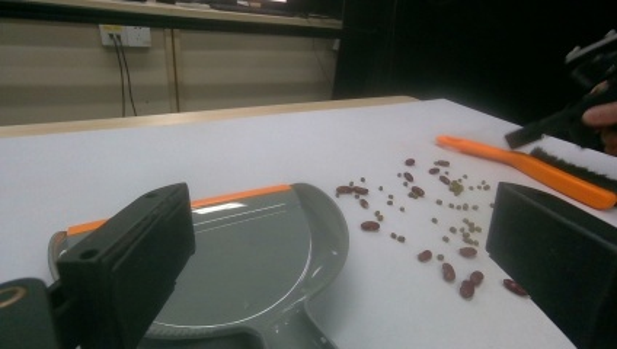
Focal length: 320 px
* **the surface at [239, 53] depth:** 59.7 inches
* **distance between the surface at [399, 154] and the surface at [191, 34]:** 50.5 inches
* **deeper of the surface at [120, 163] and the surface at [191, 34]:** the surface at [191, 34]
